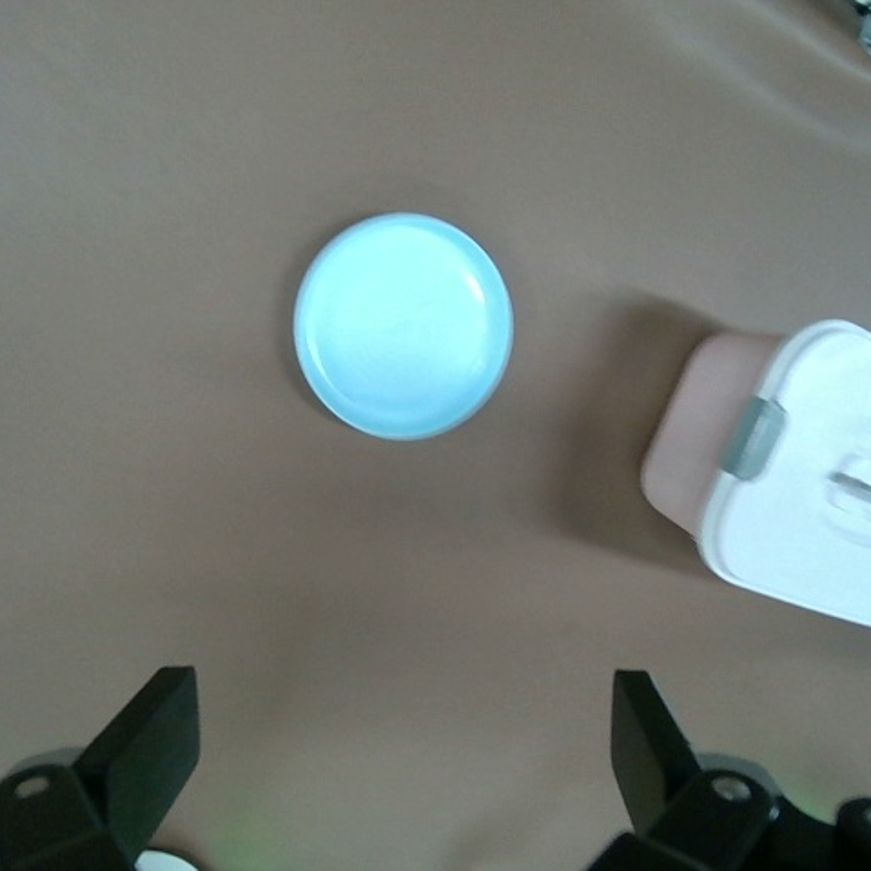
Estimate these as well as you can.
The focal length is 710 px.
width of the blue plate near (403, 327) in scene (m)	0.19
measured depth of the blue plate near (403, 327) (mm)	602
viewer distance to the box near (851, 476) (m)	0.61
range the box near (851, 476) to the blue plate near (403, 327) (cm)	41
